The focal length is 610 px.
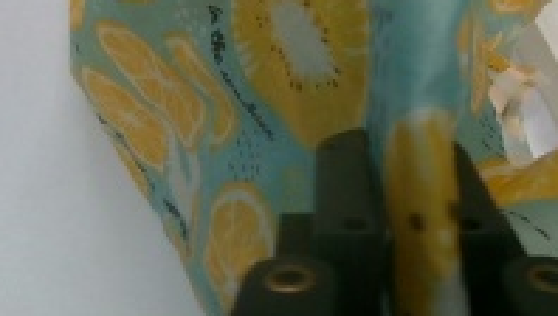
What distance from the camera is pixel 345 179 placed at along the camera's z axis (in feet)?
0.300

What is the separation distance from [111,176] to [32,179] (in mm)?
36

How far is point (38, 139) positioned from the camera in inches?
12.12

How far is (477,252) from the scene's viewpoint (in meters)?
0.079

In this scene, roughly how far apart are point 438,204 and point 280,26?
75 millimetres

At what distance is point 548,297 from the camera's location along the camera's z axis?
0.067 m

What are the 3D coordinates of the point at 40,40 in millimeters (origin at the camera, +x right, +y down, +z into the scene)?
(-119, -59, 316)

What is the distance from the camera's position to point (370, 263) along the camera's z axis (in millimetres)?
78

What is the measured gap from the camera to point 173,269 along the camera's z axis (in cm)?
30.5

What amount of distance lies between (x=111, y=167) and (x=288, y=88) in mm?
180

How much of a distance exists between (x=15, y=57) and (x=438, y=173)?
28.0 cm

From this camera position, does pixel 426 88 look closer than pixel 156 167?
Yes

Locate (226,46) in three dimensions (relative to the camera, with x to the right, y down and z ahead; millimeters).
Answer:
(-14, -31, 172)

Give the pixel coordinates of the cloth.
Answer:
(393,60)

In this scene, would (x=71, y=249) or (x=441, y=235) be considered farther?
(x=71, y=249)

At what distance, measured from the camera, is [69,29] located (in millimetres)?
301

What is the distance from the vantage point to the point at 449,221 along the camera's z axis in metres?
0.082
